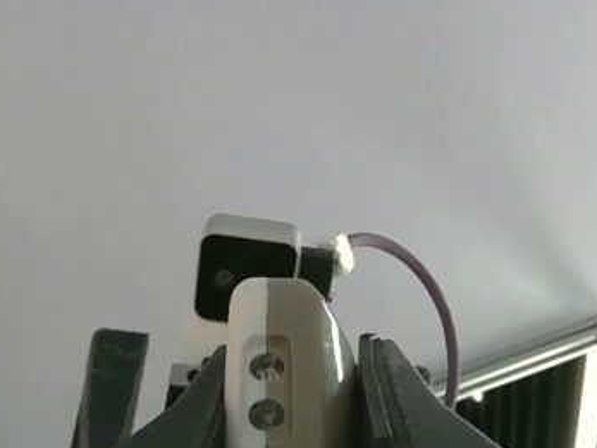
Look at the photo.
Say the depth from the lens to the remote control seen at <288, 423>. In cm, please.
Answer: 10.8
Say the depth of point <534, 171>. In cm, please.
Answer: 86.4
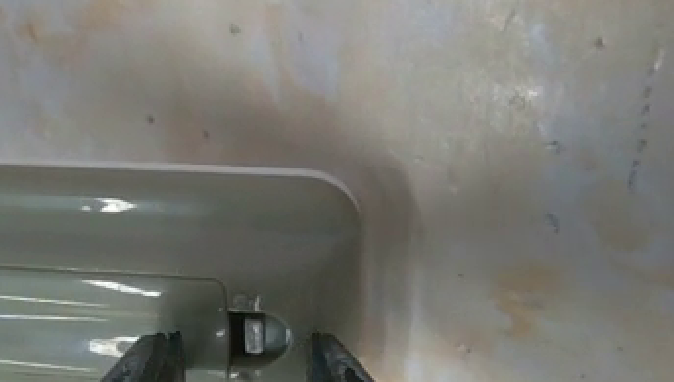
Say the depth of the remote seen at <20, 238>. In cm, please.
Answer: 14.5
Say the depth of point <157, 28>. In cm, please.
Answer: 17.8
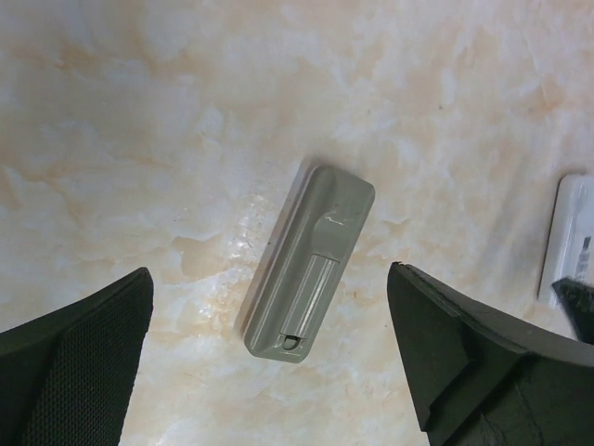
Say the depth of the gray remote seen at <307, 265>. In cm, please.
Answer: 25.2
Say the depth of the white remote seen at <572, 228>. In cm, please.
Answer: 38.1
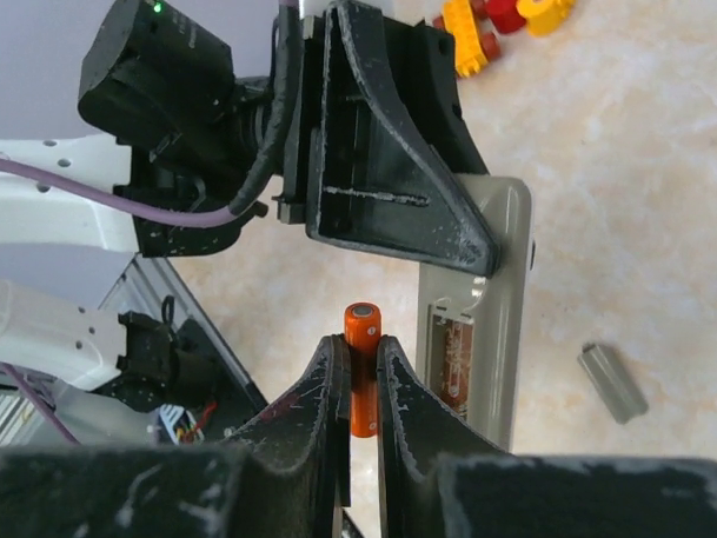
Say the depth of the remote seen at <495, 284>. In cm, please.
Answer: 19.8
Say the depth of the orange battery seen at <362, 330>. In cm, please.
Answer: 13.5
